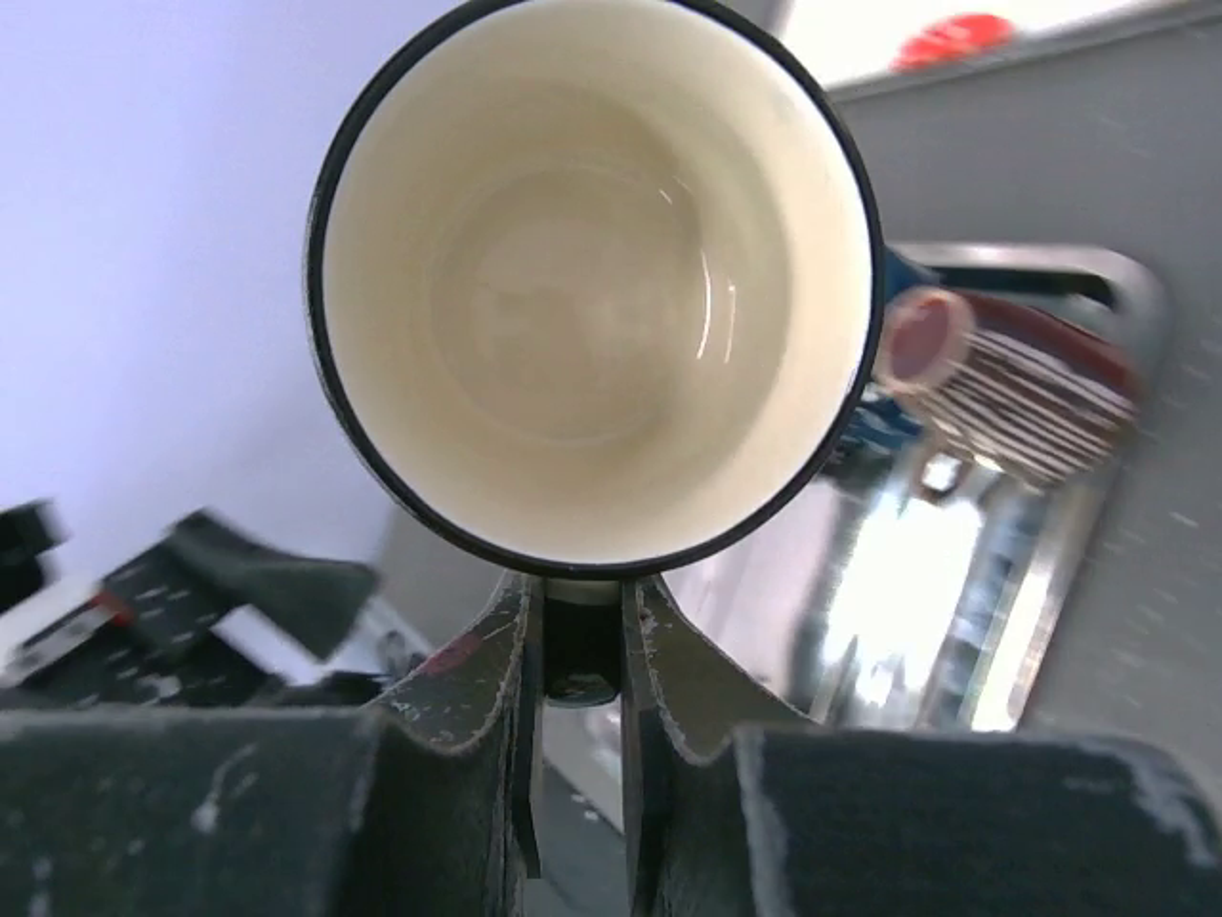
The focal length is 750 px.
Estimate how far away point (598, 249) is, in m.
0.138
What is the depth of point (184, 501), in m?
0.758
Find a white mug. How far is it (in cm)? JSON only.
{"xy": [596, 247], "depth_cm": 13.8}
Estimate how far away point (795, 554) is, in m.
0.417
